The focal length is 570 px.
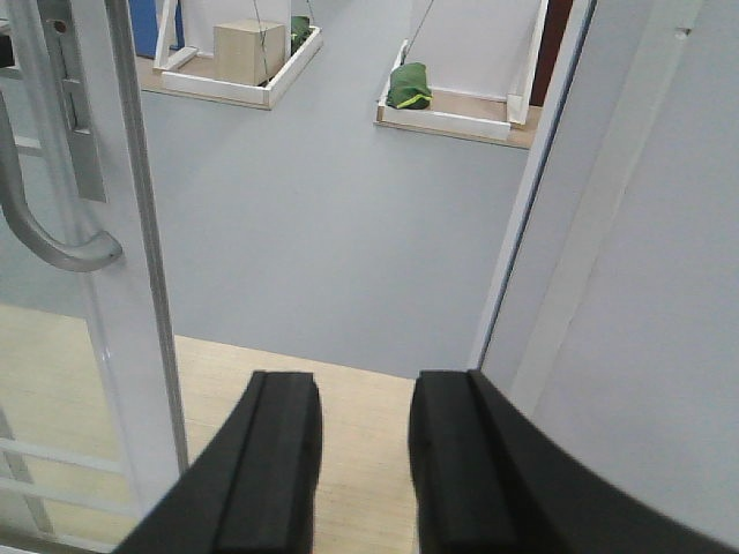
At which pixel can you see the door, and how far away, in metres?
(134,290), 0.607 metres

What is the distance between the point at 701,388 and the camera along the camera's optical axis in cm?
50.0

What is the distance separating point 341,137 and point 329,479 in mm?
1687

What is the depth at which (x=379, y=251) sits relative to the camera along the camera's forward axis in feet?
6.144

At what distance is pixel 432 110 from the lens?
110.27 inches

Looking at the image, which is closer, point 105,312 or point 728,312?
point 728,312

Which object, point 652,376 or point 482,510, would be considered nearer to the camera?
point 482,510

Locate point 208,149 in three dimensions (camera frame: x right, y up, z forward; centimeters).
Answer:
(-65.0, 44.5, 233.7)

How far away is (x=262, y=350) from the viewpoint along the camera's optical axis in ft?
4.786

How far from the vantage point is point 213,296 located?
5.299 ft

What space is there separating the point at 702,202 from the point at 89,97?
488 millimetres

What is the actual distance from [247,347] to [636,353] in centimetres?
111.6

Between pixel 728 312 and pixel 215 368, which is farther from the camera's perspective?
pixel 215 368

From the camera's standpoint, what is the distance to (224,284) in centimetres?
166.2

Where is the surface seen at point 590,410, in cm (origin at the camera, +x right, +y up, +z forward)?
(20.8, -14.3, 53.9)

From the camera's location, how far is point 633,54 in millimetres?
358

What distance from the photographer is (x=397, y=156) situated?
245.3 cm

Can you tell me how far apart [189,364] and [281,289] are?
14.52 inches
